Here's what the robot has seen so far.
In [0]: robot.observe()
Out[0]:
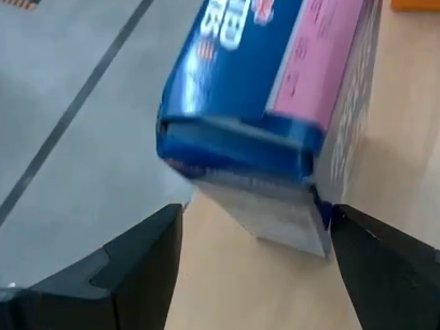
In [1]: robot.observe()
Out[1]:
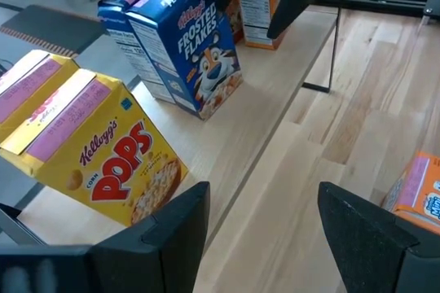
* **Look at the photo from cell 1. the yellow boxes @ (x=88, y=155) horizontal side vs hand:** Left
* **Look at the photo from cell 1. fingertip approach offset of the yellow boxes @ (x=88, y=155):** 53 millimetres
